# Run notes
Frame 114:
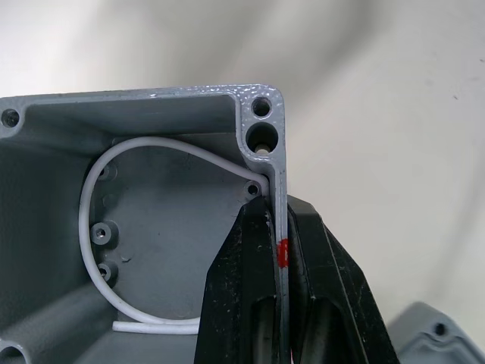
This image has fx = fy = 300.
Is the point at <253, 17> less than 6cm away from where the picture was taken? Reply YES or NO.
NO
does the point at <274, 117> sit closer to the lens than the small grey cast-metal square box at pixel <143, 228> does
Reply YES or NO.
YES
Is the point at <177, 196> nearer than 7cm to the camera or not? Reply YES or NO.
NO
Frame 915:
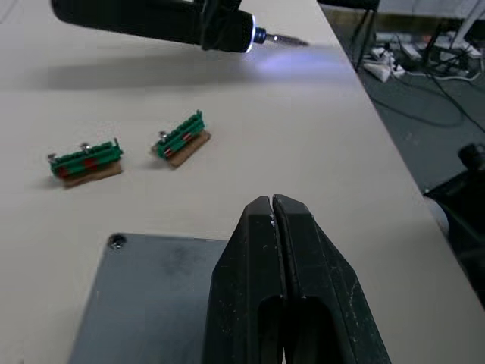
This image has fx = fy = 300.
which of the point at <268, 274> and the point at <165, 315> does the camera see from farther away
the point at <165, 315>
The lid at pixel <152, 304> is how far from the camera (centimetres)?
11.8cm
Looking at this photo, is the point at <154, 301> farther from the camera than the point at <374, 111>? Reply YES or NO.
NO
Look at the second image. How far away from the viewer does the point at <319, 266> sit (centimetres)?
6.4cm
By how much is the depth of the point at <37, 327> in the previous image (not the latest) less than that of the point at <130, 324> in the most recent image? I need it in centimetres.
2.7cm
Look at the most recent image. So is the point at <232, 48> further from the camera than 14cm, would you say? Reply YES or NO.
YES
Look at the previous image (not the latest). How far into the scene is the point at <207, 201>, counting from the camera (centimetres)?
11.1cm
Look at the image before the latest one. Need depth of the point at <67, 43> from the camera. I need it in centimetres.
13.5cm
